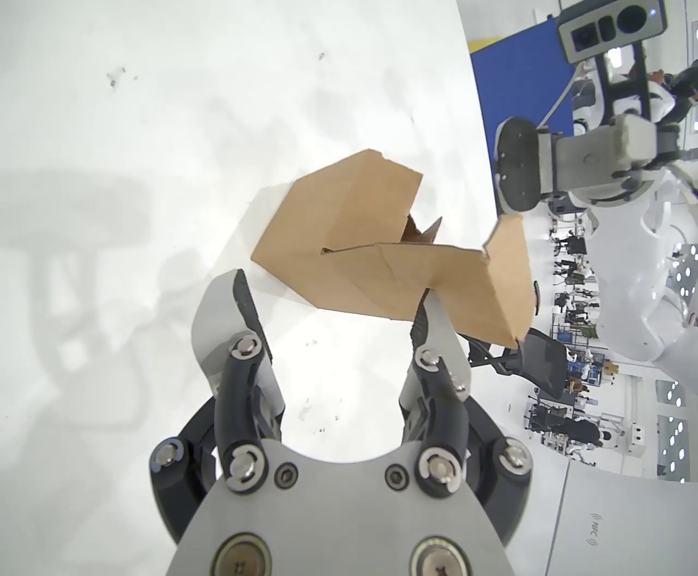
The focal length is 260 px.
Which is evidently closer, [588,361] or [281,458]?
[281,458]

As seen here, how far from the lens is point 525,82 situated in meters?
1.02

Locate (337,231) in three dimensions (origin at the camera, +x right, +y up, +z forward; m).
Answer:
(-0.001, 0.036, 0.149)

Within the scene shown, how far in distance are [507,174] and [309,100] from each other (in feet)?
0.57

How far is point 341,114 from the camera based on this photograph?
0.25 metres

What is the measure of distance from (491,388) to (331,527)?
12.870ft

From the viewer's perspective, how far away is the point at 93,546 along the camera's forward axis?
0.416 ft

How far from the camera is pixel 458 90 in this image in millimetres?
437

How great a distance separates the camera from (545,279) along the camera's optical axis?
569.4 cm

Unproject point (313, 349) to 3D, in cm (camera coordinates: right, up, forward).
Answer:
(-2.4, -5.1, 24.3)

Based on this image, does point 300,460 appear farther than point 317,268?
No

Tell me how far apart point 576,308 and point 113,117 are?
320.72 inches

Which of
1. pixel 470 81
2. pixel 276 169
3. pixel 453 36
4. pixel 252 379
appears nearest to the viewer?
pixel 252 379

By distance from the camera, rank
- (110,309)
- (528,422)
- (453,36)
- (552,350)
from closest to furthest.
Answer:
1. (110,309)
2. (453,36)
3. (552,350)
4. (528,422)

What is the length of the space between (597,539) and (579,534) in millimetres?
21

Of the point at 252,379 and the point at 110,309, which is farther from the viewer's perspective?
the point at 110,309

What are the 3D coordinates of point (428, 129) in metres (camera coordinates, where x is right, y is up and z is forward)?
(0.130, 0.242, 0.372)

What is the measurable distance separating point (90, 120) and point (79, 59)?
3.2 cm

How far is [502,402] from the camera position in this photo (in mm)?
3766

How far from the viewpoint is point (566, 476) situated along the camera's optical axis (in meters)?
0.35

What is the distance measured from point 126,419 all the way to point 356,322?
0.20 m

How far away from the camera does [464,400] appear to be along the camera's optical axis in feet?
0.28

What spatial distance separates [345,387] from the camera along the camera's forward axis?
279mm
